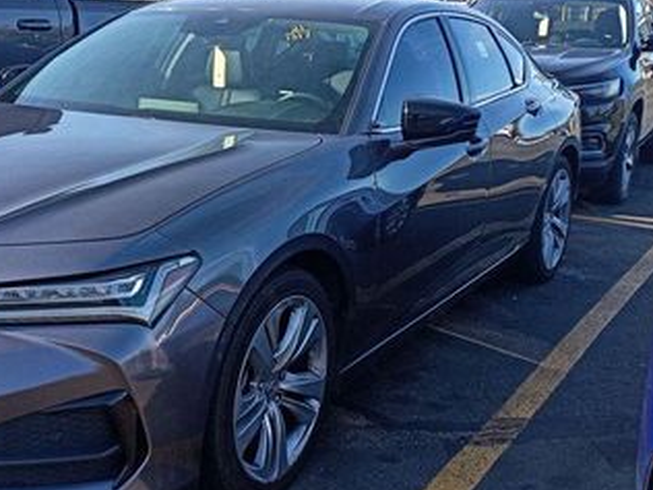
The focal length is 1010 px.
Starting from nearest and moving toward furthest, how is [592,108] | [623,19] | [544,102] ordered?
[544,102] < [592,108] < [623,19]

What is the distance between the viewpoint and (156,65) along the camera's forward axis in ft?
13.4

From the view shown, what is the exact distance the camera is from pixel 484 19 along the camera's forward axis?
17.1 feet

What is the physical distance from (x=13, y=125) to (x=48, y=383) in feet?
5.09

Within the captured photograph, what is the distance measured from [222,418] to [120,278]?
0.53m

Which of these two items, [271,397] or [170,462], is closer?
[170,462]

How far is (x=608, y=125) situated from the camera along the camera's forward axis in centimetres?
773

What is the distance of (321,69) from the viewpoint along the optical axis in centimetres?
389

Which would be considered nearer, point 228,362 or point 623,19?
point 228,362

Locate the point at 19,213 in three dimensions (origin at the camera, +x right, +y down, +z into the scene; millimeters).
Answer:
(-827, -84, 2652)

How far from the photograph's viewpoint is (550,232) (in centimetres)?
587

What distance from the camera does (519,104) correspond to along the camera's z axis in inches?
203

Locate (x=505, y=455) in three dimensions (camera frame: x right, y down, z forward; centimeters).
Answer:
(63, 75, 364)

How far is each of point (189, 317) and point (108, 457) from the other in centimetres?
41

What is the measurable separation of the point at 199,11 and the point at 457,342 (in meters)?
1.93

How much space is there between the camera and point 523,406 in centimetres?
409

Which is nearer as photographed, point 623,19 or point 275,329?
point 275,329

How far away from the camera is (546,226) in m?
5.76

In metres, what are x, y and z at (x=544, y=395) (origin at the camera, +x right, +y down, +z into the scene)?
(0.89, 0.62, 4.21)

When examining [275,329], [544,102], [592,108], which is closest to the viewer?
[275,329]

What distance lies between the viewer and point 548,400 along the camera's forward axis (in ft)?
13.7

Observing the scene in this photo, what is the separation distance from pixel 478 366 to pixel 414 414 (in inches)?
25.8

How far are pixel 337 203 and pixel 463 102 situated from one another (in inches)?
56.8
